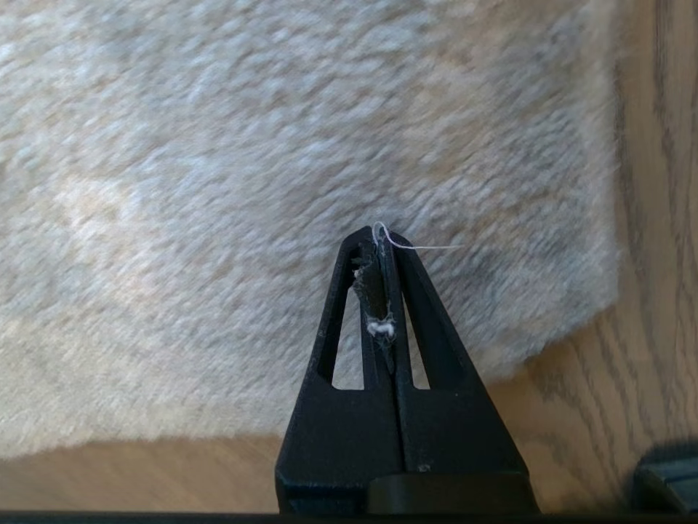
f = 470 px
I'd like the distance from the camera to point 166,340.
The depth is 0.189 m.

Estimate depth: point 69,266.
About 0.186 m.

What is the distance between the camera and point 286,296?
0.182 m, roughly.

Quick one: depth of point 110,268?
Around 0.183 m.

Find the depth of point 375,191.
0.168 m or so.

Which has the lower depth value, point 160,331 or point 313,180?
Pretty sure it's point 313,180.

